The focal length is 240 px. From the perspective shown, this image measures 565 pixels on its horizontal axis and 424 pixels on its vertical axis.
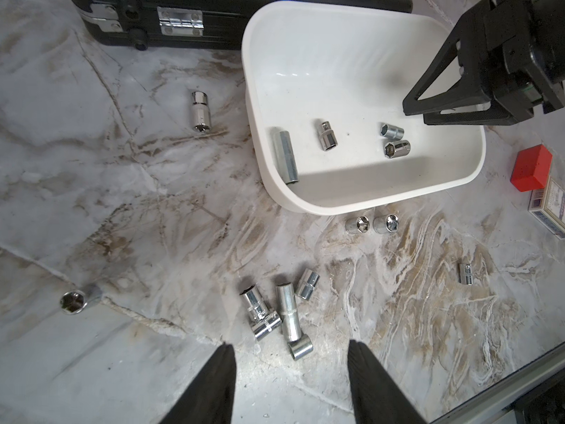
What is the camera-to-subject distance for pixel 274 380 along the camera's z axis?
0.708 ft

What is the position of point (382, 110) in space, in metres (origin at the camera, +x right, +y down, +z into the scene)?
(0.123, -0.116, 0.291)

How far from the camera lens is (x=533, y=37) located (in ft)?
0.507

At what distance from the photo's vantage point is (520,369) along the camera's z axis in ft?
1.010

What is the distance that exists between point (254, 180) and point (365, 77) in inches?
7.25

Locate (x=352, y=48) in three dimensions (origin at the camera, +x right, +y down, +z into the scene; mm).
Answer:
(74, -159, 251)

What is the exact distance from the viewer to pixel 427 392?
26.1 cm

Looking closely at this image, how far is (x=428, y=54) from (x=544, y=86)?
13.1 cm

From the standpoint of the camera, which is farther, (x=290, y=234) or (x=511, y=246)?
(x=511, y=246)

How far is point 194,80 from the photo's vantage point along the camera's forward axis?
0.763ft

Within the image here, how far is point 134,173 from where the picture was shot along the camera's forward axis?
207 millimetres

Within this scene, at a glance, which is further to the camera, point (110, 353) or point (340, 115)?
point (340, 115)

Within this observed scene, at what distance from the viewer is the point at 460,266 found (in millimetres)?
292

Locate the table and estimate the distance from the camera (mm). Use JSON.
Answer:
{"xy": [105, 184], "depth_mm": 200}

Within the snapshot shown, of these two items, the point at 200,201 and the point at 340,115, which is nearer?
the point at 200,201

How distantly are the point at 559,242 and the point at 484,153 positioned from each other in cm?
29.5

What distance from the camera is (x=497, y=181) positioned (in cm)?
34.2

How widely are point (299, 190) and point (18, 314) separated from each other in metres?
0.233
